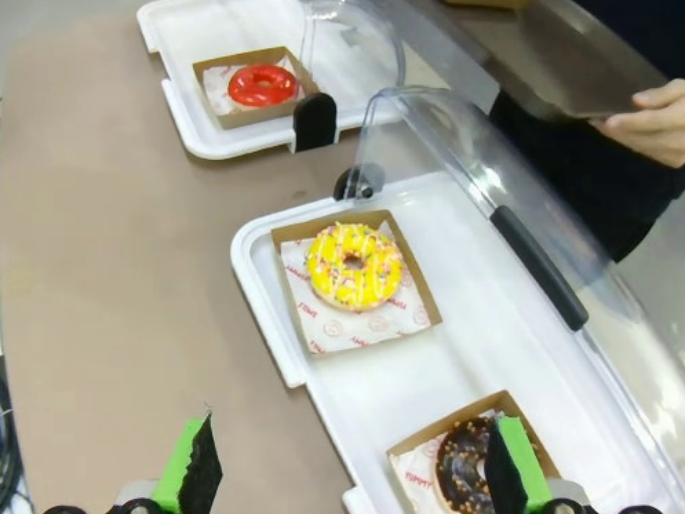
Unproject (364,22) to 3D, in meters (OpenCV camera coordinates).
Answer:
(0.028, -0.295, 0.580)

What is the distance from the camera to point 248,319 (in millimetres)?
466

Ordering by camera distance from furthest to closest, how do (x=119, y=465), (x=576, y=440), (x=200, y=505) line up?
(x=576, y=440) > (x=119, y=465) > (x=200, y=505)

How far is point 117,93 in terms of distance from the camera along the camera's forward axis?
2.131 feet

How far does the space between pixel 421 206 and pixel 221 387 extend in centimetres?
30.1

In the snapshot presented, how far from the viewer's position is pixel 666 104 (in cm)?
33.5

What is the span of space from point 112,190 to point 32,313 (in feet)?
0.575

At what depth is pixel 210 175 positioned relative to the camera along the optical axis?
1.867 feet

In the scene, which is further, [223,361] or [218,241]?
[218,241]

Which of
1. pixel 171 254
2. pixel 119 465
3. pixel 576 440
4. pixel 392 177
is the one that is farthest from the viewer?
pixel 392 177

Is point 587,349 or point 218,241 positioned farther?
point 218,241

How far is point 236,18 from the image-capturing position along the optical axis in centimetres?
77.8

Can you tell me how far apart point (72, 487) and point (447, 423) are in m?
0.327

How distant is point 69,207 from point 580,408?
23.66 inches

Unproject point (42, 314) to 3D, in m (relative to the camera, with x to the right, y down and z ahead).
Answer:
(-0.304, 0.054, 0.439)

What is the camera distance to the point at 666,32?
42.4cm

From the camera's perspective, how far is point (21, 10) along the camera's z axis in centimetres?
242.6

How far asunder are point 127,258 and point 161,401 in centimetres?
16.5

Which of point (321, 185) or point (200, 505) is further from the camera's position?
point (321, 185)

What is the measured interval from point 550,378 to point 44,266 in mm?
541

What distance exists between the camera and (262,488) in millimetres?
375

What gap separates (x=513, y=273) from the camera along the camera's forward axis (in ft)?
1.740

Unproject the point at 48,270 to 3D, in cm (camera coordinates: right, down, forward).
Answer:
(-31.3, 1.0, 46.9)
